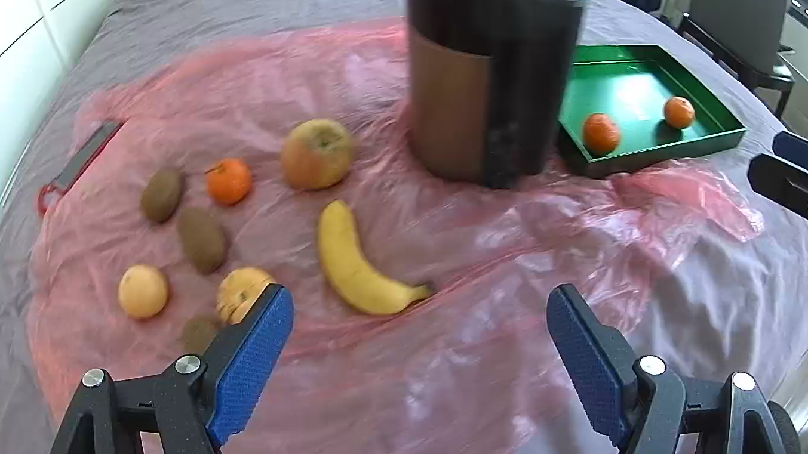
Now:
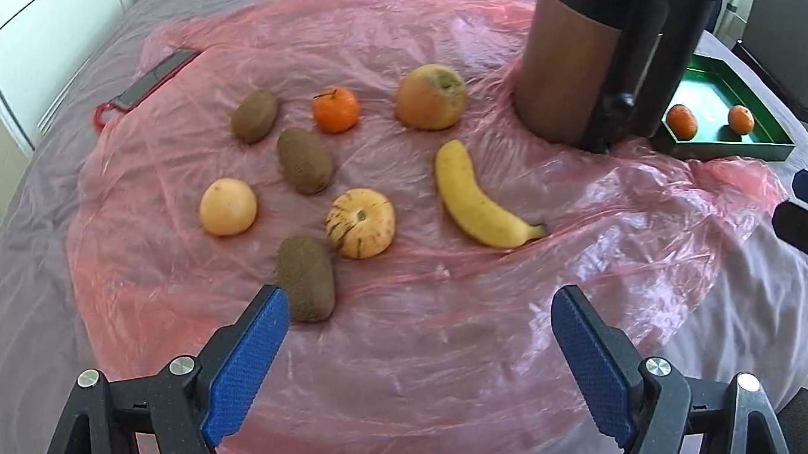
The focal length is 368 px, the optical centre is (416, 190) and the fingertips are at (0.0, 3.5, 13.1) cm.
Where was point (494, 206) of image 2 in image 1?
[370, 272]
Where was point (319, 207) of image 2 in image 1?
[215, 286]
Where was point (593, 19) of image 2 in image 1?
[457, 49]
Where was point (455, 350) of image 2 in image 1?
[336, 423]
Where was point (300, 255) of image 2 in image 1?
[197, 338]
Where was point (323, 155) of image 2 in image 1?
[214, 234]
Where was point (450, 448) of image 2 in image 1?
out of view
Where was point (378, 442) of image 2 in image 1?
out of view
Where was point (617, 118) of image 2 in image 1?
[501, 156]
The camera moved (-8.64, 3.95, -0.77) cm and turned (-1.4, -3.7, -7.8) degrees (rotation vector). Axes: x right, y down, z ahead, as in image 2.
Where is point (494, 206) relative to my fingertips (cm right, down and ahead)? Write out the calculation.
In image 1: (370, 272)
Lens distortion: small
With the camera's turn undone = (370, 272) rotated by (1.4, 3.7, 7.8) degrees = (384, 257)
Parallax in x = 384 − 494 = -110 px
Pixels from centre = 384 − 416 = -32 px
Depth = (focal length × move right − pixels from centre × move ahead) / parallax = (368 × (-8.64) − (-32) × (-0.77)) / (-110) = (-3179.52 − 24.64) / (-110) = -3204.16 / (-110) = 29.1 cm
Right of the camera = (x − centre x) × depth / focal length = (494 − 416) × 29.1 / 368 = 6.2 cm
Down from the camera = (y − centre y) × depth / focal length = (206 − 190) × 29.1 / 368 = 1.3 cm
From the fingertips = (right, down, depth) − fingertips = (6.2, 1.3, 29.1) − (0.0, 3.5, 13.1) = (6.2, -2.2, 16.0) cm
Is that point where the fingertips would close? no
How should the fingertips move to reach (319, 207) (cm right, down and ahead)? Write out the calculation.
In image 1: (215, 286)
Lens distortion: too large to triangulate
Estimated depth ≈ 30.9 cm
Right of the camera ≈ -8.3 cm
Down from the camera ≈ 1.5 cm
From the fingertips = (right, down, depth) − fingertips = (-8.3, 1.5, 30.9) − (0.0, 3.5, 13.1) = (-8.3, -2.0, 17.8) cm
Is that point where the fingertips would close? no
